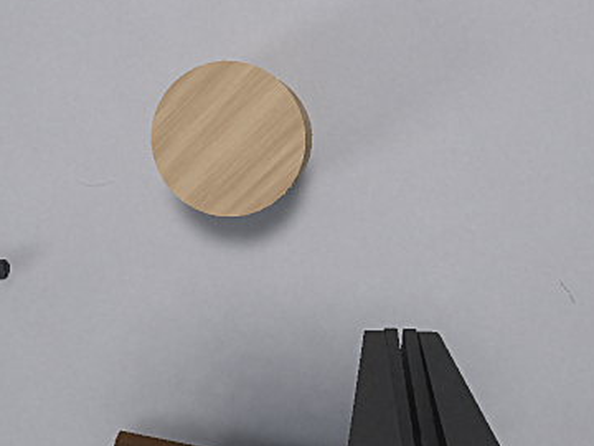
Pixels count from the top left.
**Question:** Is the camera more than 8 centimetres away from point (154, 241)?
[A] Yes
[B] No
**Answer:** [A] Yes

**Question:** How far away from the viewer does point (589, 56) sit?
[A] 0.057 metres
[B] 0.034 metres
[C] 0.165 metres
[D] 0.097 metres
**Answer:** [C] 0.165 metres

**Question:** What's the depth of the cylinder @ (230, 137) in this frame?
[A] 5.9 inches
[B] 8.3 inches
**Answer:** [A] 5.9 inches

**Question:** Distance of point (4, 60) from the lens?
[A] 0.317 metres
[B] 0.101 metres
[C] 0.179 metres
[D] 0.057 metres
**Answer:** [C] 0.179 metres

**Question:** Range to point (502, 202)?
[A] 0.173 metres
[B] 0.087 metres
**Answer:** [A] 0.173 metres

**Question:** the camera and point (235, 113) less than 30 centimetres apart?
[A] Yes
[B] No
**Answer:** [A] Yes

